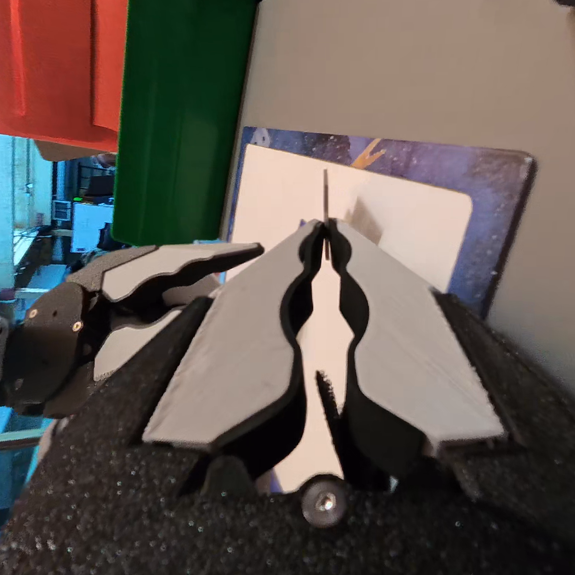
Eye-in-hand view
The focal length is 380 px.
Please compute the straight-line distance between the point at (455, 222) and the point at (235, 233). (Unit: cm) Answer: 26.7
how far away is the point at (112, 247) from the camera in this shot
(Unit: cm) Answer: 455.6
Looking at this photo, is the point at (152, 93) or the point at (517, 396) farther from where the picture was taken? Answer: point at (152, 93)
